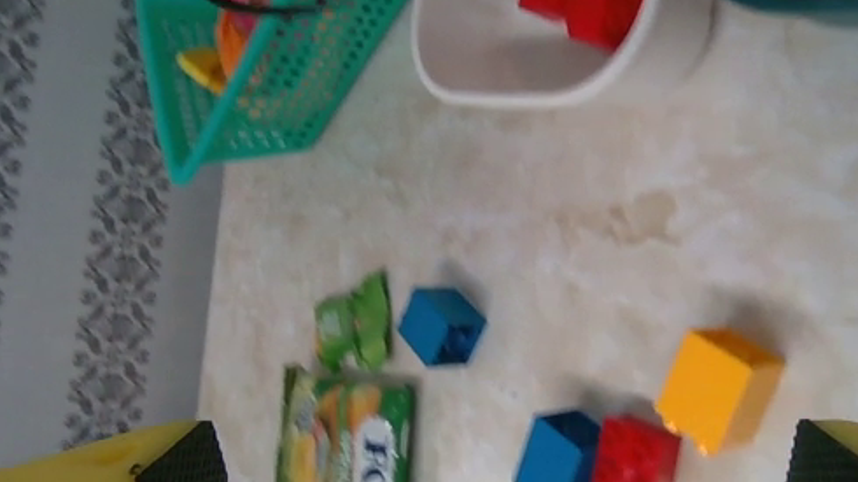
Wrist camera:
- gripper opening for the orange-yellow lego at (720, 388) (m): 0.041
- the orange-yellow lego at (720, 388) camera distance (m): 0.269
